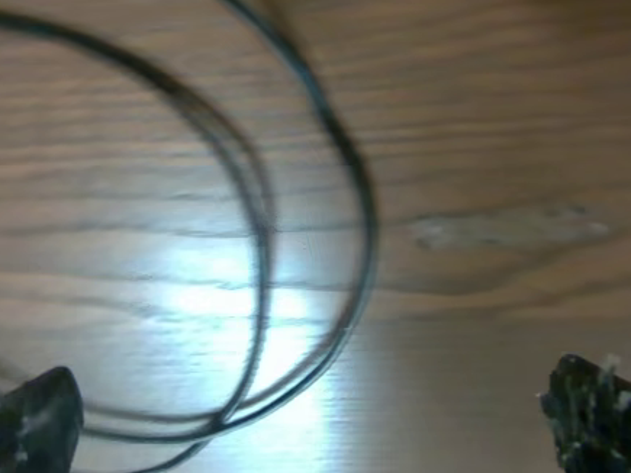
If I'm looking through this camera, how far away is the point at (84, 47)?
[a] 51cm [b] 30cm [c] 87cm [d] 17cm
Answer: [d]
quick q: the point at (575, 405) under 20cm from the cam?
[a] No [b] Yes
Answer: [b]
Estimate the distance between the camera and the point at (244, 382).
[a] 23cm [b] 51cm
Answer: [a]
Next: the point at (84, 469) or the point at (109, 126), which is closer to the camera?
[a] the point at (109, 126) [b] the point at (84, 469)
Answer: [a]
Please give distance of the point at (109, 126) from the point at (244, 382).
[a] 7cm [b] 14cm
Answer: [b]
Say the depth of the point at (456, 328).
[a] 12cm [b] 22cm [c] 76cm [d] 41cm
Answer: [b]
